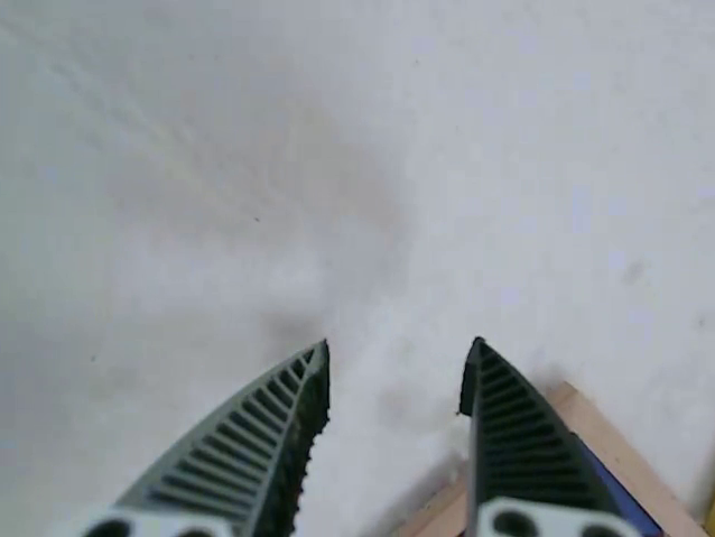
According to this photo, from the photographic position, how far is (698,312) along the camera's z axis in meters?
0.16

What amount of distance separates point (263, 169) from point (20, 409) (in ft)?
0.32

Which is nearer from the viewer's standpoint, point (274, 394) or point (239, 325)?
point (274, 394)

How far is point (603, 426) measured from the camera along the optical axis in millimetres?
161

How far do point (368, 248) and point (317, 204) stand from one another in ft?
0.06

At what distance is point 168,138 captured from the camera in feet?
0.45

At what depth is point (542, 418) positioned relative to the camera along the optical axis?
10.0 centimetres

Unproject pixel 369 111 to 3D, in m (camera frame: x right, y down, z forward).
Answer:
(0.003, -0.044, 0.142)

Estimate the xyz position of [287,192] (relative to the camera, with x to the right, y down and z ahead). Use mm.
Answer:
(-20, -21, 143)

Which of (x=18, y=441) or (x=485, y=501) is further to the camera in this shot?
(x=18, y=441)

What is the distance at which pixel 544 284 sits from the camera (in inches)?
6.04

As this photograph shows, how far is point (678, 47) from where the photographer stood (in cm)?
14.8

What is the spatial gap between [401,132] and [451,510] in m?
0.11

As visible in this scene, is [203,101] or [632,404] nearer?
[203,101]

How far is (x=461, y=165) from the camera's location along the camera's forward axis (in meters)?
0.15

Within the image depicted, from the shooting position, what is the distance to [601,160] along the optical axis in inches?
5.92

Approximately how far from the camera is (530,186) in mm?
149

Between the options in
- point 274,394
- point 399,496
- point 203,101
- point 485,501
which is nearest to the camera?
point 485,501

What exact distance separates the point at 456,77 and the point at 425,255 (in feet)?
0.17

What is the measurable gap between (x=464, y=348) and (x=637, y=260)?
5.8cm

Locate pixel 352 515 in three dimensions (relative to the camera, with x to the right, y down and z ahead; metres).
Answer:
(-0.002, 0.077, 0.161)

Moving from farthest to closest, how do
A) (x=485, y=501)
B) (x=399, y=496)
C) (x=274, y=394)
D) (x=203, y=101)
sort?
(x=399, y=496)
(x=203, y=101)
(x=274, y=394)
(x=485, y=501)

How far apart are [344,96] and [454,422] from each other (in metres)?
0.10
